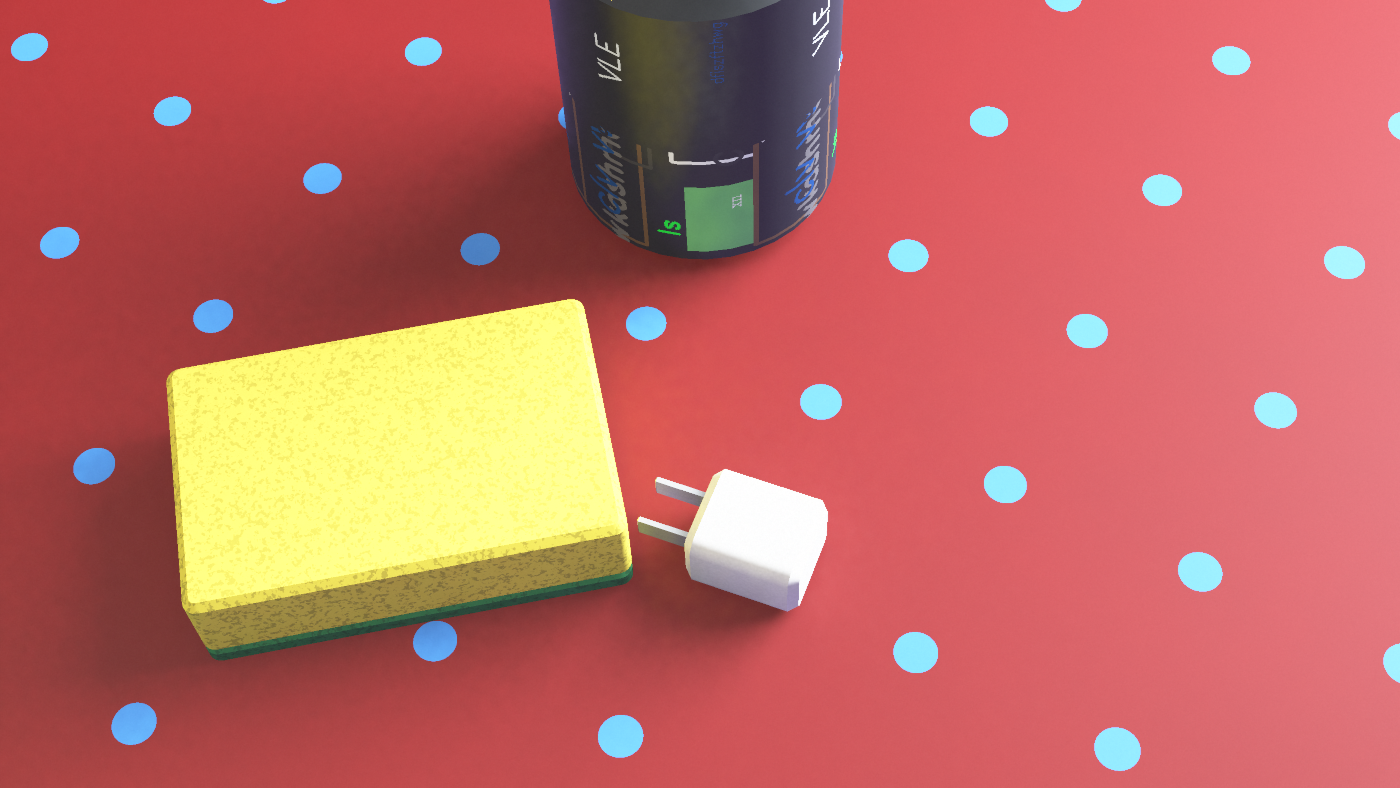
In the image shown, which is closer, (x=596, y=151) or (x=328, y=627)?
(x=328, y=627)

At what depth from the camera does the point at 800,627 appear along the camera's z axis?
53.1 cm

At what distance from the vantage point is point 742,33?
505 millimetres

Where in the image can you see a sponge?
[394,480]

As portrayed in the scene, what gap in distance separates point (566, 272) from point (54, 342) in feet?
0.488

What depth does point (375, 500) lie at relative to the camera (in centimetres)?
51.8

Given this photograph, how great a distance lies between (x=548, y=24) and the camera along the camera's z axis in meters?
0.642

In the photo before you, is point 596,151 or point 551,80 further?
point 551,80

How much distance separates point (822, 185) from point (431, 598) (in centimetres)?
16.8

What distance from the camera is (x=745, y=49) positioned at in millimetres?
511

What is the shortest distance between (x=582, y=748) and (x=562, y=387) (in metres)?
0.094

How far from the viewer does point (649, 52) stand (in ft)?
1.676

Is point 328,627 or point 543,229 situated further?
point 543,229

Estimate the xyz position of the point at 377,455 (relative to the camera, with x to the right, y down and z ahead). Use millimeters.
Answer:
(-84, 16, 525)

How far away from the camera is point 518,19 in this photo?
2.110 ft

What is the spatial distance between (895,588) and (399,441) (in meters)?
0.136

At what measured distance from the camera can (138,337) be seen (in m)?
0.584

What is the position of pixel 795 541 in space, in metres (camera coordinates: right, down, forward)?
(0.025, 0.038, 0.521)
